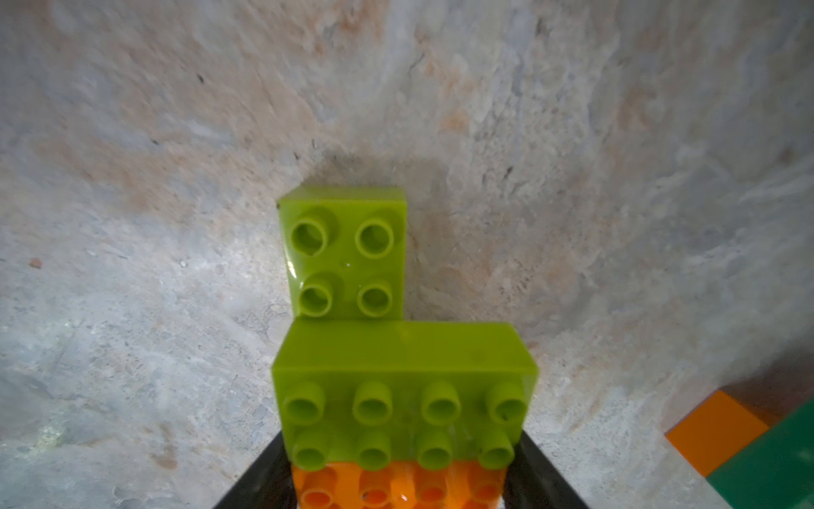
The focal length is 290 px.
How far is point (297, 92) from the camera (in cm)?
7.0
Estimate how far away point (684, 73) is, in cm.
7.3
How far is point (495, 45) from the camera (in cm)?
6.8
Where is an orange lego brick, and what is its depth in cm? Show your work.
Pixel: (462, 486)
Edges: (294, 484), (503, 484)
Apparent size = 503 - 294 = 209 px
True size ≈ 5.5 cm
Depth = focal length × true size / apparent size = 290 × 5.5 / 209 = 7.6 cm
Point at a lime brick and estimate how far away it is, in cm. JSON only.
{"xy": [343, 227], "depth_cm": 6.7}
